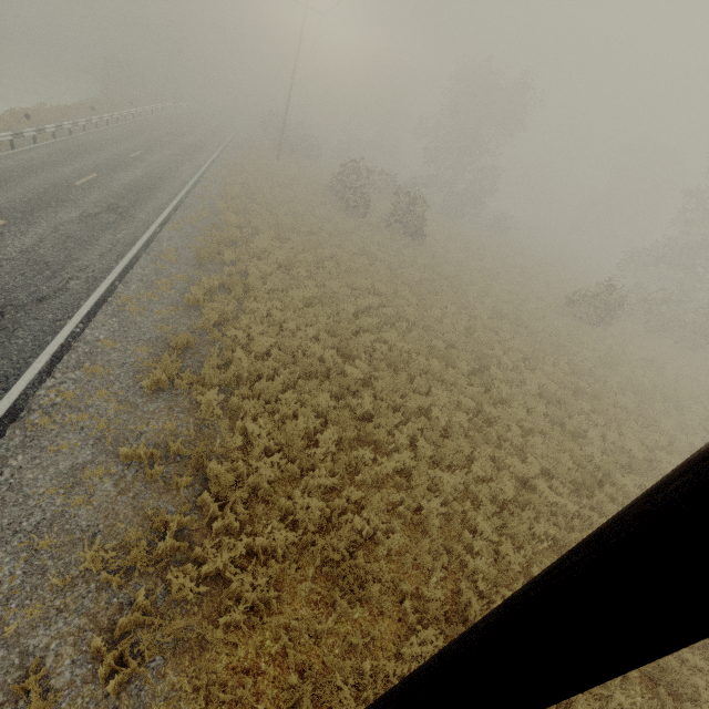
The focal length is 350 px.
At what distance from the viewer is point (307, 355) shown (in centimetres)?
1091

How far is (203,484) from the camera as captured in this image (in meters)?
6.60

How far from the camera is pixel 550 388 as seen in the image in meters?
13.0

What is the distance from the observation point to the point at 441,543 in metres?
6.97

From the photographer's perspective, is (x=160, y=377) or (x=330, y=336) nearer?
(x=160, y=377)

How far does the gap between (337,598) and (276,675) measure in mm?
1211

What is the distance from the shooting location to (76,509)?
18.4ft

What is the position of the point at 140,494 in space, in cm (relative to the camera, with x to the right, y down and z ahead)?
(-367, 240, 607)

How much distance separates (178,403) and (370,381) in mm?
5352

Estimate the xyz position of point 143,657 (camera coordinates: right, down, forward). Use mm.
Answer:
(-2649, 3803, 4449)

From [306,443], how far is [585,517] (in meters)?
6.93

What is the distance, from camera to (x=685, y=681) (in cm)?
598

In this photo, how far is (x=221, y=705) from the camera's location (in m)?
4.48

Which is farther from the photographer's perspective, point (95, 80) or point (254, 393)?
point (95, 80)

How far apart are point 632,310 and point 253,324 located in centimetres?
2672

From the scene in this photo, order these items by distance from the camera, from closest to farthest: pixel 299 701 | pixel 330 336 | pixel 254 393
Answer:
pixel 299 701, pixel 254 393, pixel 330 336

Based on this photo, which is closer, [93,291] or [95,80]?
[93,291]

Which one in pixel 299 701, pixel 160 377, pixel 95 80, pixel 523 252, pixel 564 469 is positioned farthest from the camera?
pixel 95 80

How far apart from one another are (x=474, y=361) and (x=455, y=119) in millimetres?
32660

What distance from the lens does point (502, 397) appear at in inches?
465

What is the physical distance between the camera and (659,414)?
46.4 feet
